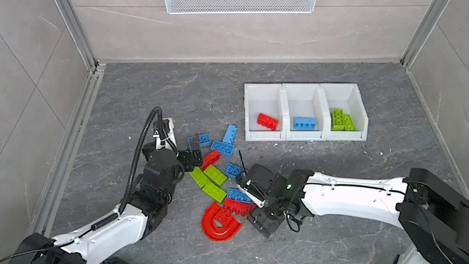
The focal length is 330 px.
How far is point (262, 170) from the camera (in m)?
0.693
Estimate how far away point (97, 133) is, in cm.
104.0
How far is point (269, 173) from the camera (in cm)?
69.1
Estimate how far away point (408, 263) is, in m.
0.578
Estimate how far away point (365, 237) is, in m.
0.842
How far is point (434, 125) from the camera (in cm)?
112.0
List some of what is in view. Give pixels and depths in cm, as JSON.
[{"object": "blue lego brick", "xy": [300, 123], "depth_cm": 103.6}, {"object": "green brick", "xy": [197, 174], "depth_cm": 93.6}, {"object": "blue brick studs down", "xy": [226, 149], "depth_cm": 97.6}, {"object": "red arch lego piece", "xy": [230, 227], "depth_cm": 84.6}, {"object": "green brick", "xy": [215, 175], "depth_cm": 92.9}, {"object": "blue brick upright", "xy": [230, 135], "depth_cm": 99.9}]
